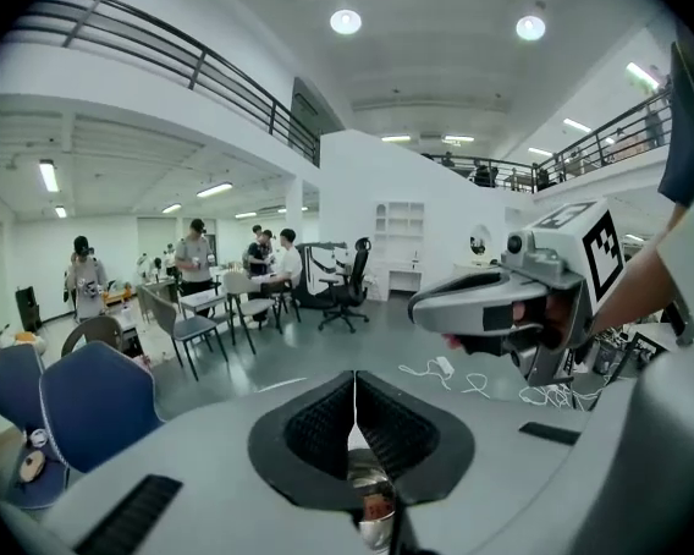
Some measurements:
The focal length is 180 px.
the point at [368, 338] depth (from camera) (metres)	2.3
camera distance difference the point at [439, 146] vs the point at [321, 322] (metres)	4.5
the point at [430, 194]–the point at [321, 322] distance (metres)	3.4
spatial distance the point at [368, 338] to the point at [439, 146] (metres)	9.5
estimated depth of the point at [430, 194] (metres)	3.5
